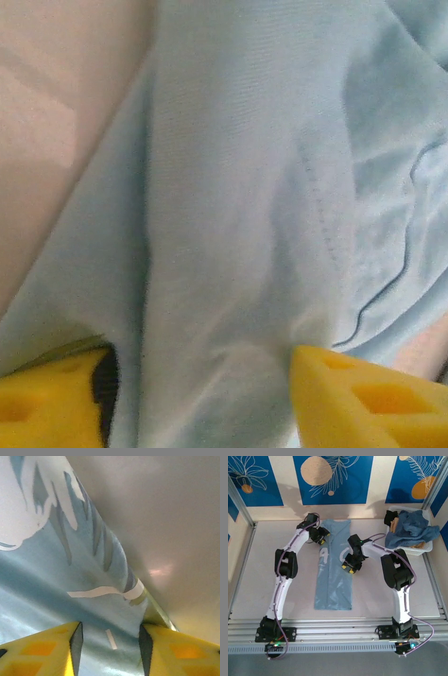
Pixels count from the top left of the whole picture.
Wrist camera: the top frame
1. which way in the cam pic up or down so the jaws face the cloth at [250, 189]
Up.
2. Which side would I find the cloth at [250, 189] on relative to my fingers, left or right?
Right.
